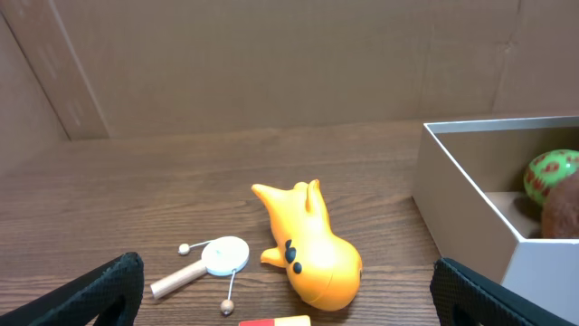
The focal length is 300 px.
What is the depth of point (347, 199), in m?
0.392
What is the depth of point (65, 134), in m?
0.644
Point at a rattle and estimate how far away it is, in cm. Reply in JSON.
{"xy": [226, 252], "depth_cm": 31.2}
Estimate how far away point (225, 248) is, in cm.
31.6
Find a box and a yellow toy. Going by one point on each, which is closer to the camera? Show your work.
Box: pixel (477, 153), depth ≈ 34.5 cm
Yellow toy: pixel (318, 257), depth ≈ 23.6 cm
Compare the depths: 23.6 < 34.5
Closer: yellow toy
